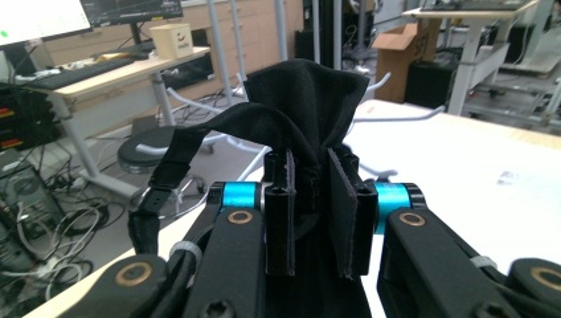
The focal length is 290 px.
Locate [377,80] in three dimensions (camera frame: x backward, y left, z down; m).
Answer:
(-2.375, -0.815, -0.644)

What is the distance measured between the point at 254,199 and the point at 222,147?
6.305 feet

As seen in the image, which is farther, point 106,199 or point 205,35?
point 205,35

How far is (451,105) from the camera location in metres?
2.004

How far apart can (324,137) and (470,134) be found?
0.604 metres

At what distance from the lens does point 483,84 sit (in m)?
2.330

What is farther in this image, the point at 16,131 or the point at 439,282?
the point at 16,131

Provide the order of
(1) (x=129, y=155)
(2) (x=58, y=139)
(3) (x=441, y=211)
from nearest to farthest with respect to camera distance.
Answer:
(3) (x=441, y=211) → (1) (x=129, y=155) → (2) (x=58, y=139)

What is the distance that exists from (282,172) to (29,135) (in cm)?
262.3

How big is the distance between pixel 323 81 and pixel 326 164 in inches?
1.44

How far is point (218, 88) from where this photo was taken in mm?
2870

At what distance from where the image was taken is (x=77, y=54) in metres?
1.935

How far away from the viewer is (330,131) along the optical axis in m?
0.116

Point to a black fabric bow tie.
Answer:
(304, 100)

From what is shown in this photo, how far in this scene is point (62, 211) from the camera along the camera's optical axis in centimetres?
134.1

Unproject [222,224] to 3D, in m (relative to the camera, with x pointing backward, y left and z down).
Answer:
(-0.065, 0.013, 0.015)

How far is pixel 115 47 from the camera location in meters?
2.090

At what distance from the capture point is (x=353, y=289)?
0.261 ft
